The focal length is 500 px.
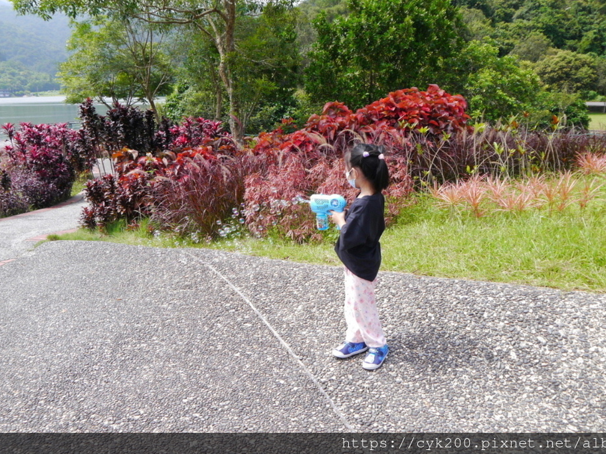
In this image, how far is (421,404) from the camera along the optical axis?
2.53 m

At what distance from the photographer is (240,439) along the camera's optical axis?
7.70ft

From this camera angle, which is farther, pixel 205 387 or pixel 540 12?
pixel 540 12

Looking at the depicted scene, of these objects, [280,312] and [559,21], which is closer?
[280,312]

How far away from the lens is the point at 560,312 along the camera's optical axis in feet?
9.87

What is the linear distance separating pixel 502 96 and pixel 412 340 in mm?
12292

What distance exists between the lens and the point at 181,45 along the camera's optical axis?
20.6 meters

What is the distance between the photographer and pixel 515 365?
273 centimetres

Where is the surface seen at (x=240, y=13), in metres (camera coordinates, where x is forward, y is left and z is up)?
(13.38, 1.68, 5.78)

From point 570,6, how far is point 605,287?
4759cm

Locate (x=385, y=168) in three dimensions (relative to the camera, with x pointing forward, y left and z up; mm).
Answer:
(2634, -435, 308)

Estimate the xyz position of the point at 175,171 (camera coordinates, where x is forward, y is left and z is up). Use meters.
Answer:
(6.21, 1.61, 0.70)

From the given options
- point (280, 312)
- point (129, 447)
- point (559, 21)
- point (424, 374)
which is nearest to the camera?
point (129, 447)

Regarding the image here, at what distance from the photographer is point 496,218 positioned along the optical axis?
473cm

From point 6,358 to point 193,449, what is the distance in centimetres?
171

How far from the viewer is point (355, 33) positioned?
1069 cm

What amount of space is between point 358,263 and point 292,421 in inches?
35.0

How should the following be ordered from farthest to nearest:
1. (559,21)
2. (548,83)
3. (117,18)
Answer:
1. (559,21)
2. (548,83)
3. (117,18)

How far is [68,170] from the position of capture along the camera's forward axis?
10.7m

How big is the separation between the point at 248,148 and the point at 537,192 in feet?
12.2

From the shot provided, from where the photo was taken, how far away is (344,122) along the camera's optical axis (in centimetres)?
620

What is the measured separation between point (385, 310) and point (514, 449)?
4.22 ft

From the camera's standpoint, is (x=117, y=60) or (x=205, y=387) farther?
(x=117, y=60)
